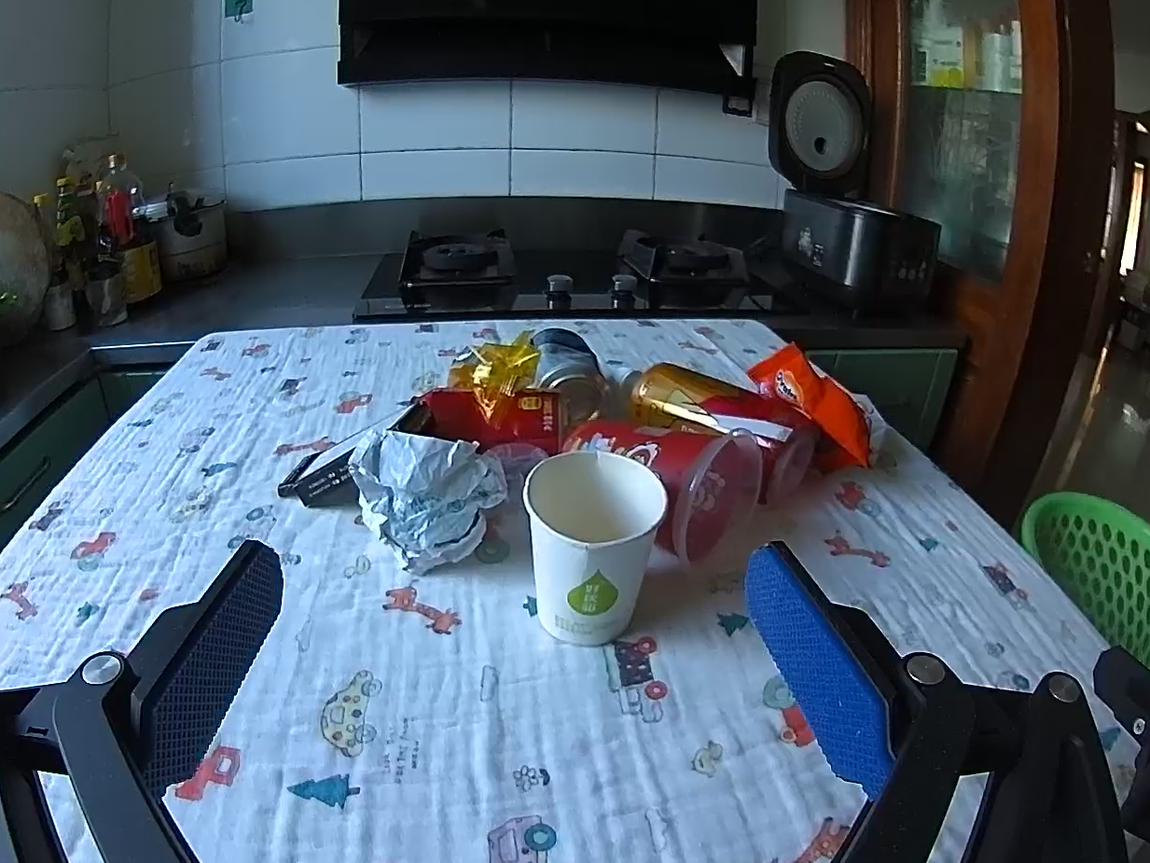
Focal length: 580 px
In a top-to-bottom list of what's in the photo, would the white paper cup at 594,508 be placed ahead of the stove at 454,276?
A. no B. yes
A. no
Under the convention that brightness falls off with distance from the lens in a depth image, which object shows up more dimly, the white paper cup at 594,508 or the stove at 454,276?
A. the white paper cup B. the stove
B. the stove
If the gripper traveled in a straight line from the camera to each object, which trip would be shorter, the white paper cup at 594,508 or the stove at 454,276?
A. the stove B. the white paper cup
B. the white paper cup
